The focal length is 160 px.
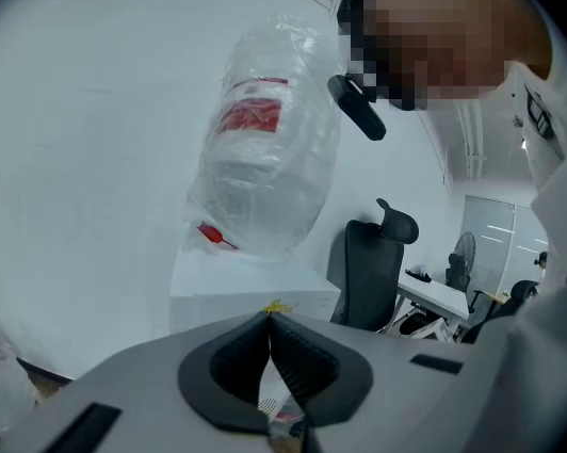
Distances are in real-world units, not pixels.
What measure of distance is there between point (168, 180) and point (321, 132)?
0.35 metres

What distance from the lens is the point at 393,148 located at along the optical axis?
2.731 ft

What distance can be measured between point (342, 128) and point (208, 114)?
50.9 centimetres

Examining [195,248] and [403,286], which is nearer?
[195,248]

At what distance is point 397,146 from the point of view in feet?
2.80

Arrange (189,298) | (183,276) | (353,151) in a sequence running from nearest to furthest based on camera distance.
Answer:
(189,298), (183,276), (353,151)

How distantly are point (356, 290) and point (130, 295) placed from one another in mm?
776

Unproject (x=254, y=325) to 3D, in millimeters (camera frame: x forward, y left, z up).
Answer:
(85, 17, -59)

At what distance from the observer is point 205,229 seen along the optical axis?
0.25 meters

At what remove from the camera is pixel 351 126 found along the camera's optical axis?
2.015 ft

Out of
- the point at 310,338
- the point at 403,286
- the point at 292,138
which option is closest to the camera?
the point at 310,338

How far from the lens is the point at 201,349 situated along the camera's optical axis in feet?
0.18

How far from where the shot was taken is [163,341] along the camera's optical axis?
0.178 feet

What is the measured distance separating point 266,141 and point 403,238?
78.2 centimetres

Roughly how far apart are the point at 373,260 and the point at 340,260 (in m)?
0.15

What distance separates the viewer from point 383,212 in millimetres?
850

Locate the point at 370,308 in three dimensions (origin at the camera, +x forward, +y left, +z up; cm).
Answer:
(65.8, -41.2, -37.6)

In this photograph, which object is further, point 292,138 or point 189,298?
point 292,138

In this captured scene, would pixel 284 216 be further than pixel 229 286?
Yes

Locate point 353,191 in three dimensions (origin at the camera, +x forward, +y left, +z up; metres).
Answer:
(0.677, -0.306, 0.154)

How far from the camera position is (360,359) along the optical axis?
2.00 inches

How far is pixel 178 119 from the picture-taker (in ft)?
1.01

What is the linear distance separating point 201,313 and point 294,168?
0.740ft
